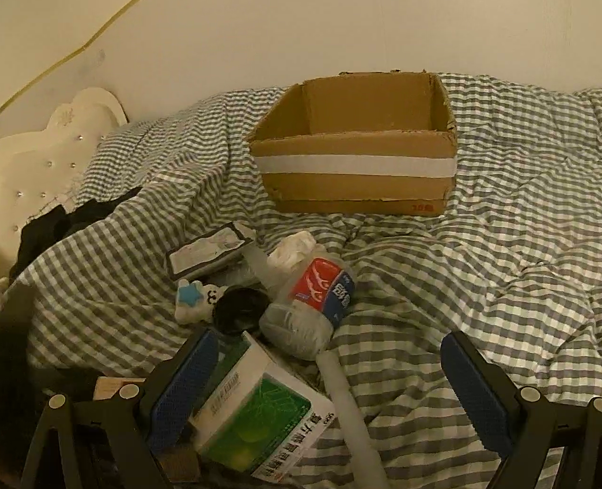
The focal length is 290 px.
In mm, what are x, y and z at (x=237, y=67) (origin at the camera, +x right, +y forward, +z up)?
(-194, 723, 507)

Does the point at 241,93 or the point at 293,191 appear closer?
the point at 293,191

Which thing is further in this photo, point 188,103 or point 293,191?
point 188,103

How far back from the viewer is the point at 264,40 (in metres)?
0.633

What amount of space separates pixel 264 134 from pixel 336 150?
0.120 metres

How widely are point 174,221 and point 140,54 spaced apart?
86.4 cm

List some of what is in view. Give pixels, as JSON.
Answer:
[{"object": "crushed plastic bottle", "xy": [312, 306]}, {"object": "white tube", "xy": [354, 424]}, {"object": "white headboard", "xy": [46, 145]}, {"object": "flat black-edged packet", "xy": [210, 251]}, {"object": "blue star", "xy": [193, 301]}, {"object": "black round lid", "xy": [240, 311]}]

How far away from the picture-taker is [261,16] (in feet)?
1.913

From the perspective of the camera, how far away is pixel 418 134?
30.0 centimetres

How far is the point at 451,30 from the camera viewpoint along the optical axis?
0.435 meters

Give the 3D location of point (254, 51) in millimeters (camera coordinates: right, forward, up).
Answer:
(-138, 667, 520)

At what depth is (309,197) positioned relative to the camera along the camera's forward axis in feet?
1.398

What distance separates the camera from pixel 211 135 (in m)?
0.693

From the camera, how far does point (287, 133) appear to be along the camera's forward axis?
18.62 inches

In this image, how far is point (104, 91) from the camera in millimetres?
940

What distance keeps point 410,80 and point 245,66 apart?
1.624ft

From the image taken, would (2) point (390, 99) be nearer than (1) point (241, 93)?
Yes

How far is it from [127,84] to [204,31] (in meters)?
0.499
